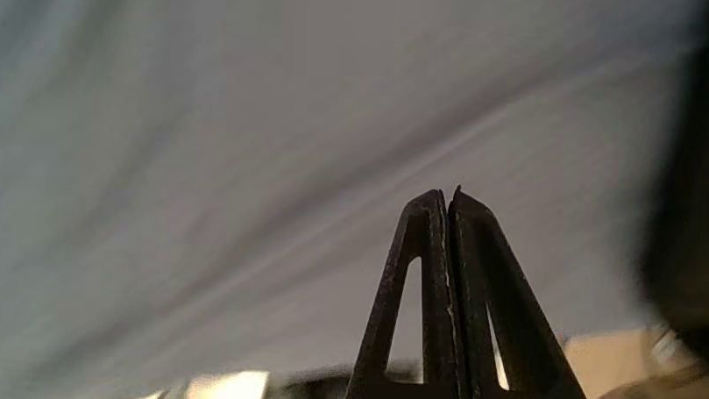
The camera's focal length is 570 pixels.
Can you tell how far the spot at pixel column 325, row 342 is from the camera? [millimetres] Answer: 264 millimetres or so.
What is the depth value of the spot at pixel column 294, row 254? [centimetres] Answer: 24.0 centimetres from the camera.
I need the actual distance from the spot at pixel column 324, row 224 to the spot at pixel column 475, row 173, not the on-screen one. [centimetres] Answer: It comes to 7.0 centimetres.
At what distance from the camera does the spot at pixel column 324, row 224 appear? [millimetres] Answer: I'd say 239 millimetres.
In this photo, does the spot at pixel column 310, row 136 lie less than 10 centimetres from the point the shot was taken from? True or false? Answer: False
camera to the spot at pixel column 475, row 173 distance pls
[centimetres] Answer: I'd estimate 24.9 centimetres.
